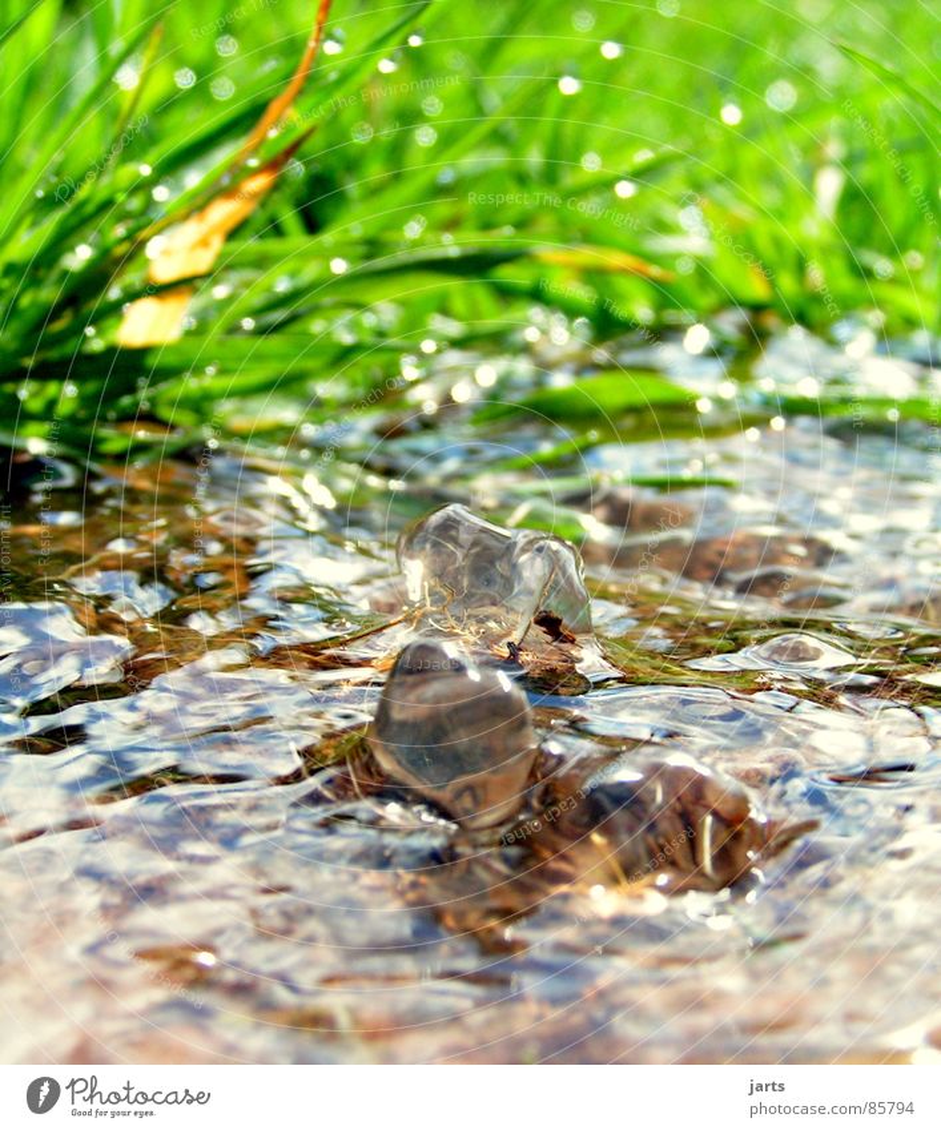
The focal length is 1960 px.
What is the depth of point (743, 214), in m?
0.87
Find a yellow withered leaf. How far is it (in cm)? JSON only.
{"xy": [602, 261], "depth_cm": 71.7}
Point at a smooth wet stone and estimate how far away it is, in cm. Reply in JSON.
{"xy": [490, 574], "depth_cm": 51.8}
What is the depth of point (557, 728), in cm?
45.7
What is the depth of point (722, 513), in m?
0.63
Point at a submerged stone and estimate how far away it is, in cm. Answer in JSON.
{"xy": [668, 824], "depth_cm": 42.9}
